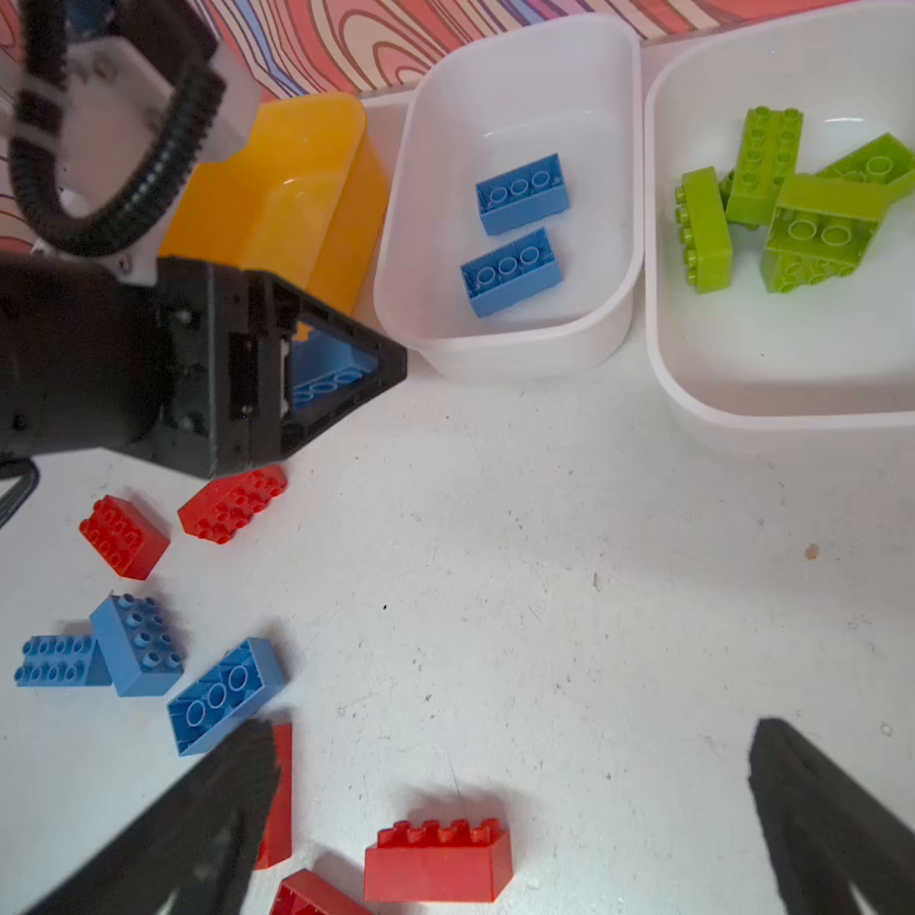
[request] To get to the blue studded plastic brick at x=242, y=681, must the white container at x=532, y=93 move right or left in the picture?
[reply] Left
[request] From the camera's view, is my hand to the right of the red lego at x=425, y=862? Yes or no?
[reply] Yes
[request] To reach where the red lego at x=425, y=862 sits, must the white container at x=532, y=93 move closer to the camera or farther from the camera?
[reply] Closer
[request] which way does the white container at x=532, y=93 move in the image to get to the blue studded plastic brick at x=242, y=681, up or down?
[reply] Down
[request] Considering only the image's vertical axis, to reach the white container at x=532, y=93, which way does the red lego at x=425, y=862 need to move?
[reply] Up
